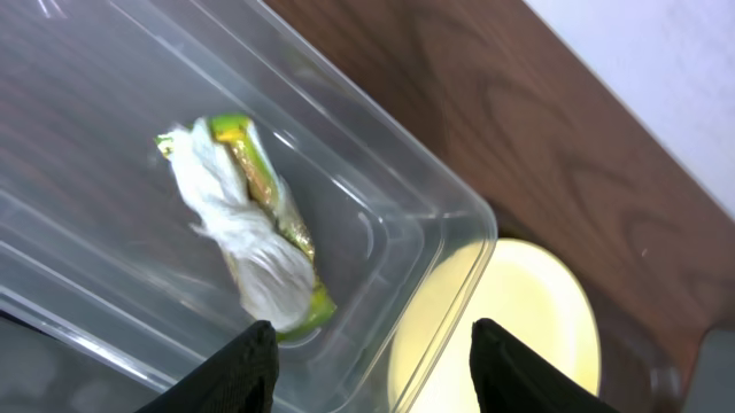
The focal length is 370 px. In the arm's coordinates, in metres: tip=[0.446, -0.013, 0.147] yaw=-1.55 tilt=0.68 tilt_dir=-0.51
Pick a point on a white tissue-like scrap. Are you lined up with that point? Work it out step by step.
White tissue-like scrap: at (273, 271)
Going straight down, the gripper lands at: (284, 290)
Offset right in the image ≈ -0.006 m
Offset up in the image ≈ 0.011 m
Image right, in the arm's axes = (cos(yaw), sin(yaw)) = (cos(-1.55), sin(-1.55)) = (0.021, -1.000)
Image up, in the arm's axes = (-sin(yaw), cos(yaw)) = (1.000, 0.021)
Move = offset right × image right + offset up × image up = -0.006 × (0.021, -1.000) + 0.011 × (1.000, 0.021) = (0.011, 0.006) m
Goal = tip + move = (0.446, -0.013) + (0.011, 0.006) = (0.457, -0.007) m
Length of the move = √(0.011² + 0.006²) = 0.013 m
Lined up (within 0.02 m)? 0.013 < 0.02, so yes
